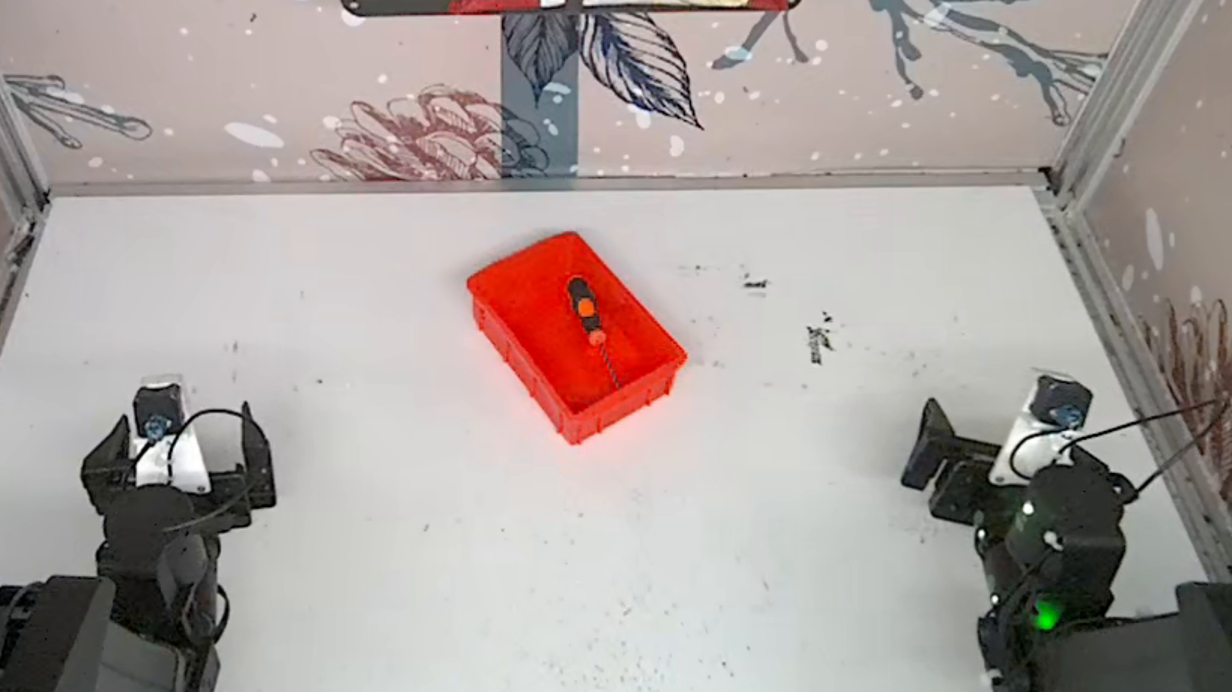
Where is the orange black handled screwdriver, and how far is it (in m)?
(583, 299), 1.098 m
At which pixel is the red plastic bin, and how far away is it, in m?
(525, 309), 1.088 m
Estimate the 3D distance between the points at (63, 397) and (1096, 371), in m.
1.014
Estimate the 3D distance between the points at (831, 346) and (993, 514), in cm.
30.7
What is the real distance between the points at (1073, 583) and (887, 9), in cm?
62.4
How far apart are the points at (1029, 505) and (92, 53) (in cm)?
95.9
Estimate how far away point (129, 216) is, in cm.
125.2
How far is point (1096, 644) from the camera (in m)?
0.645
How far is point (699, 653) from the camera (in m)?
0.893
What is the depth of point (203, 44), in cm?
113.5
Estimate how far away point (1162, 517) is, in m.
0.979
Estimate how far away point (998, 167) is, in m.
1.281
